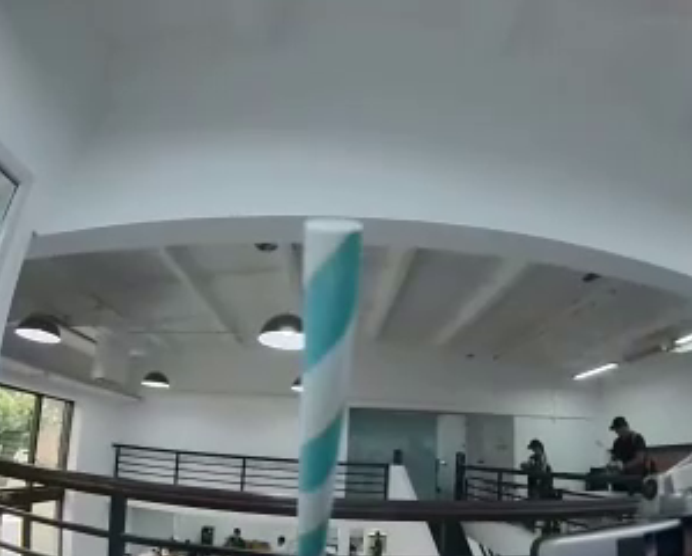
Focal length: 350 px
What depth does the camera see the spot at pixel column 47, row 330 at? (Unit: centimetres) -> Looks like 280.5 cm.
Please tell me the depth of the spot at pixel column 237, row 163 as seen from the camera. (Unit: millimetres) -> Its depth is about 1675 mm.
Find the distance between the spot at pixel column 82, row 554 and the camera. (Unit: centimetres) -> I'd say 381.9 cm.
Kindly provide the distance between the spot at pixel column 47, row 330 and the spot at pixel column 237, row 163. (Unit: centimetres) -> Close to 285.8 cm.
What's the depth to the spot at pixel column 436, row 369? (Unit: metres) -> Looks like 7.035 m.
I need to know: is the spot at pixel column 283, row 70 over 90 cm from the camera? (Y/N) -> Y
